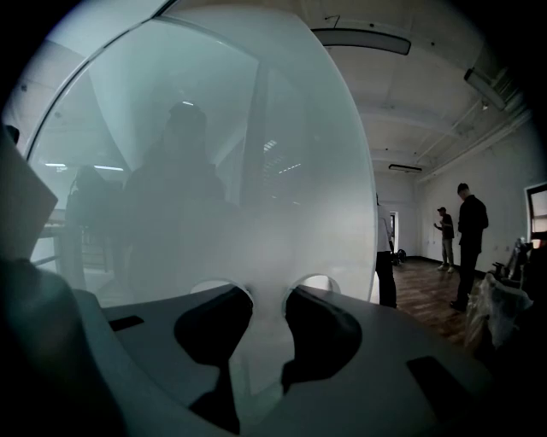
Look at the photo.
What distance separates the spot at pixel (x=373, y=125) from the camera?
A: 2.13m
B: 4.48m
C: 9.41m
A
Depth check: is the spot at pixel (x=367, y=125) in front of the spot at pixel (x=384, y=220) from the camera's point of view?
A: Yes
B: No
B
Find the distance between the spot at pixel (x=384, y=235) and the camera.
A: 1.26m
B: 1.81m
A
